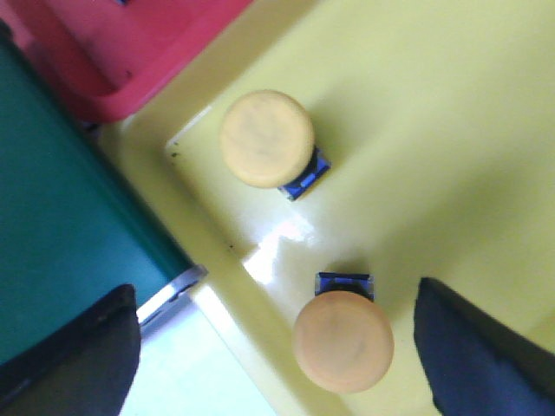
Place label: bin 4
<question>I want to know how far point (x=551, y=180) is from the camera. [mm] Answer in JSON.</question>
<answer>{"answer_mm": 218}</answer>
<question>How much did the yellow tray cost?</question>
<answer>The photo can't tell me what the tray cost.</answer>
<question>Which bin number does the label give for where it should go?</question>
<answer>Bin 4</answer>
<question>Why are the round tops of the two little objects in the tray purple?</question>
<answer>They're not purple; they're tan-orange.</answer>
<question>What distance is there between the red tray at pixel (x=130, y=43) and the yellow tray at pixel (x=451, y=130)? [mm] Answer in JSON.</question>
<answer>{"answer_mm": 194}</answer>
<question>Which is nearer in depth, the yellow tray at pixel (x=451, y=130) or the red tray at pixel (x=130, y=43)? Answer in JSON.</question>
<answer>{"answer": "yellow tray"}</answer>
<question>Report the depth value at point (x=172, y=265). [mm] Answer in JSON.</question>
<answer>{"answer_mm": 185}</answer>
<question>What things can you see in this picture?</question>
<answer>Two round-topped objects with dark blue parts, a yellow tray, a red tray, a dark green surface, black gripper tips</answer>
